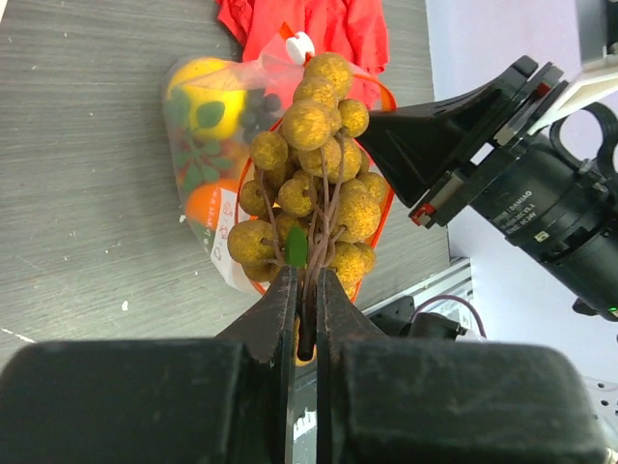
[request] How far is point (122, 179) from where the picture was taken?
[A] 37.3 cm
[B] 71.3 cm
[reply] [A] 37.3 cm
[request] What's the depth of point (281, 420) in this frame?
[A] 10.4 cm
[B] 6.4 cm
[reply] [B] 6.4 cm
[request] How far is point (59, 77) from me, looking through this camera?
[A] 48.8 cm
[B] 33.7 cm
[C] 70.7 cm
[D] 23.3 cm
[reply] [B] 33.7 cm
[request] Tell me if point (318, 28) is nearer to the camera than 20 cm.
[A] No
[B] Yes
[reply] [A] No
